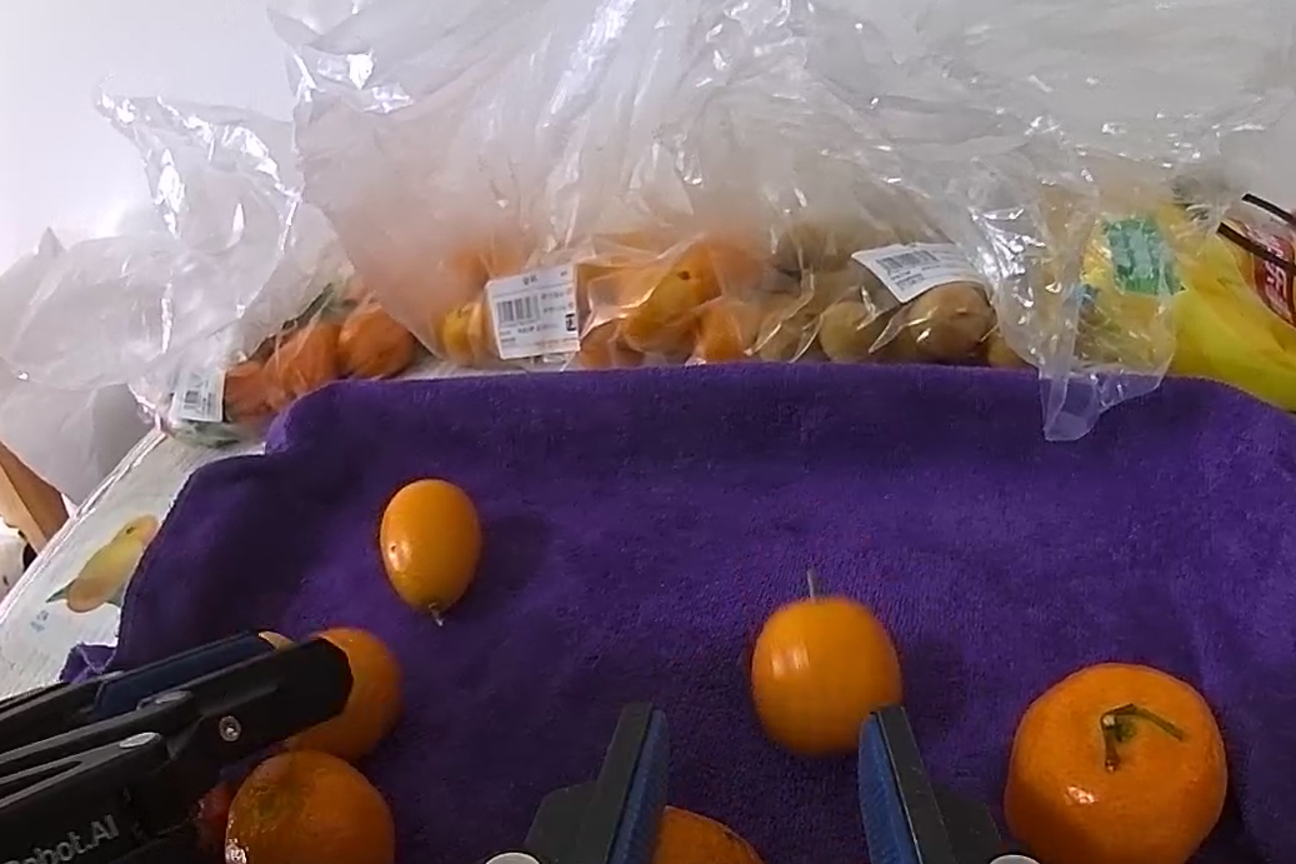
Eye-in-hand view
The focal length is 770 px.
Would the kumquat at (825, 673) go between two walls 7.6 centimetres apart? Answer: yes
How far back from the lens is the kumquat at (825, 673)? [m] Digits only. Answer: 0.15
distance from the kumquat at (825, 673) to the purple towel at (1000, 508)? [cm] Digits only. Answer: 9
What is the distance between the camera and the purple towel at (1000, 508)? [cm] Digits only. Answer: 21
